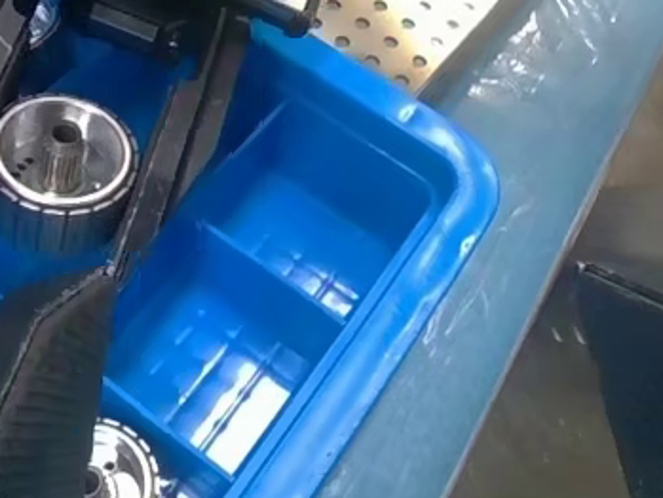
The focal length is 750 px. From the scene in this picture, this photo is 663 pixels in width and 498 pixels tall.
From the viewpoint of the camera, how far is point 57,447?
78mm

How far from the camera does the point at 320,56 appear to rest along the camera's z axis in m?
0.22

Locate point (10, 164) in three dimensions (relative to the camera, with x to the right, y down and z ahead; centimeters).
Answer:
(-7.5, -2.0, 16.7)

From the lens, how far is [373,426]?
0.23 metres

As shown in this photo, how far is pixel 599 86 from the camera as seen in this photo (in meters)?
0.32

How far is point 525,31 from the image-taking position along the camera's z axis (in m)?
0.33

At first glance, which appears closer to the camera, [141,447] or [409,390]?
[141,447]

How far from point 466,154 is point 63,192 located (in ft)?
0.37

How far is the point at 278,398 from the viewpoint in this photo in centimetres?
21.9

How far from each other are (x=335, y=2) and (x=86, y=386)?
0.855 feet

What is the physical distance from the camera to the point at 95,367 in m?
0.09

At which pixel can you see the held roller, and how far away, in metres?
[57, 162], 0.166 metres

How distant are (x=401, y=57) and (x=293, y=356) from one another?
5.60 inches

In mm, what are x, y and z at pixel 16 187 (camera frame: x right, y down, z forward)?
(-72, -14, 164)

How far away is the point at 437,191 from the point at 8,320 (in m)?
0.16

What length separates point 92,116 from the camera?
17.6 cm

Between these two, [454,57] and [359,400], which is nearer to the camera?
[359,400]

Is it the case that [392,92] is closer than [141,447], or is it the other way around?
[141,447]
